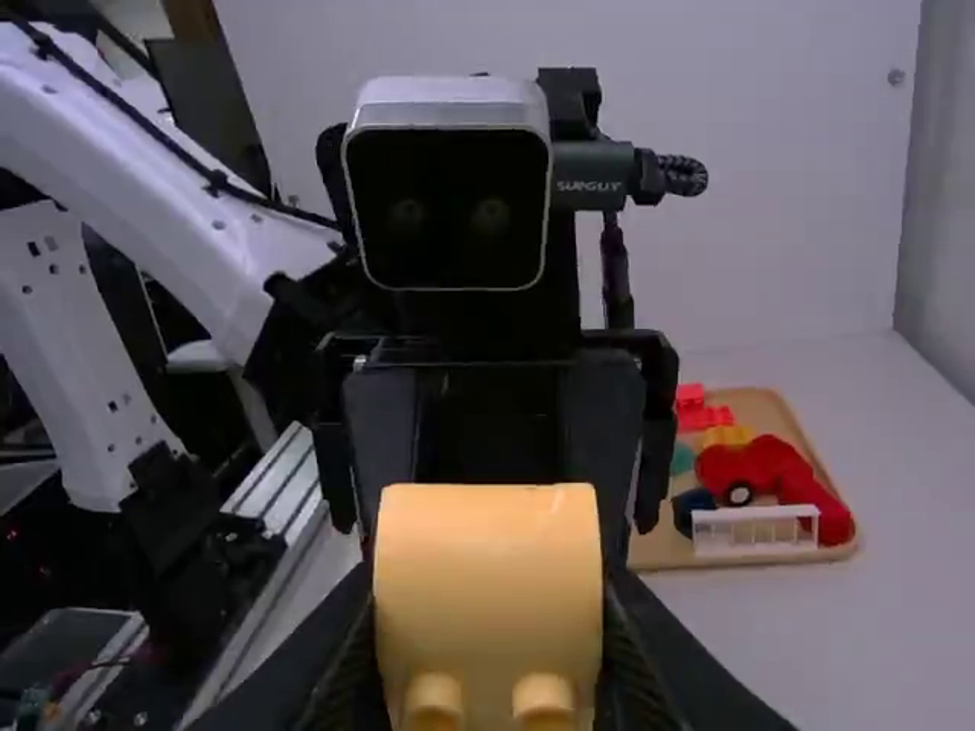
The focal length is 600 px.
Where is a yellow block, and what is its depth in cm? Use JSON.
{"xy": [489, 570], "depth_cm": 8.1}
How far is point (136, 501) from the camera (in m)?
0.40
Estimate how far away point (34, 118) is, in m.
0.26
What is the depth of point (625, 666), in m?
0.07
